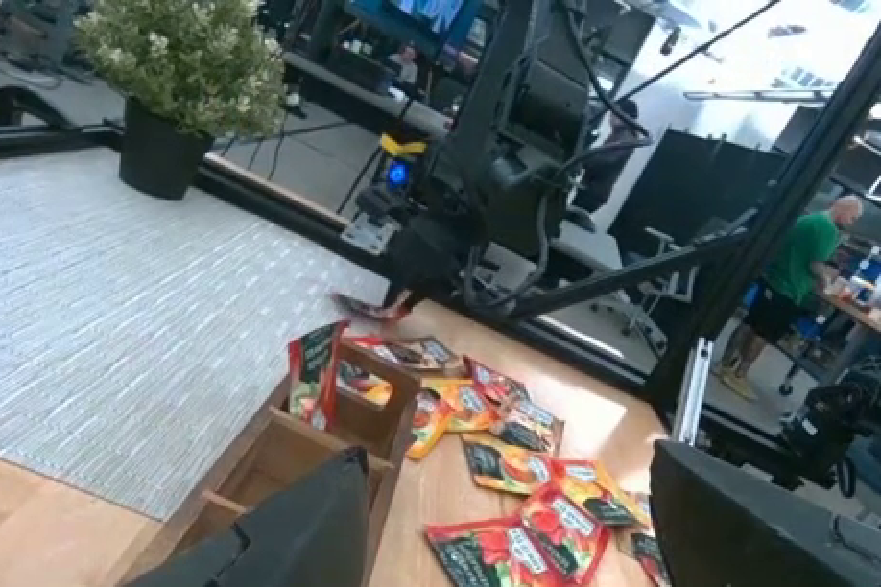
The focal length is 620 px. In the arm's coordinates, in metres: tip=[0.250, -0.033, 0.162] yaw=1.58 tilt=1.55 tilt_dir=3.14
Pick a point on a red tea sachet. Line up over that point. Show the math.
Red tea sachet: at (505, 576)
Spot straight below the gripper: below the image
Offset right in the image ≈ 0.106 m
Offset up in the image ≈ 0.190 m
Image right, in the arm's axes = (cos(yaw), sin(yaw)) = (cos(1.58), sin(1.58)) = (-0.009, 1.000)
Image up, in the arm's axes = (-sin(yaw), cos(yaw)) = (-1.000, -0.009)
Move = offset right × image right + offset up × image up = 0.106 × (-0.009, 1.000) + 0.190 × (-1.000, -0.009) = (-0.191, 0.104) m
Target = tip + move = (0.250, -0.033) + (-0.191, 0.104) = (0.059, 0.071) m
Length of the move = √((-0.191)² + 0.104²) = 0.217 m
Lined up already (within 0.02 m)? 0.217 ≥ 0.02, so no
